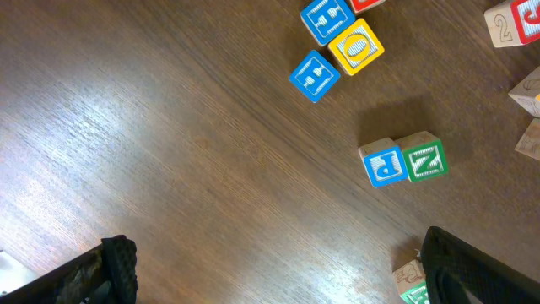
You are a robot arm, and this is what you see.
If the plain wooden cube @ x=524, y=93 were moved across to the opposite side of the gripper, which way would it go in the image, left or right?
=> left
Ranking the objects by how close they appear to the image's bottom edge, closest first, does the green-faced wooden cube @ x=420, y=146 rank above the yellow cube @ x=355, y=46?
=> yes
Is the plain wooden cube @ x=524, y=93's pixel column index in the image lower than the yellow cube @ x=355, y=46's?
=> no
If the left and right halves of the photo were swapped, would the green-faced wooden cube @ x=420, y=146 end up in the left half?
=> yes
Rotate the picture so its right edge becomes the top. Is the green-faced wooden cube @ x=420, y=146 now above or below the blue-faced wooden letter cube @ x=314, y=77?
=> above
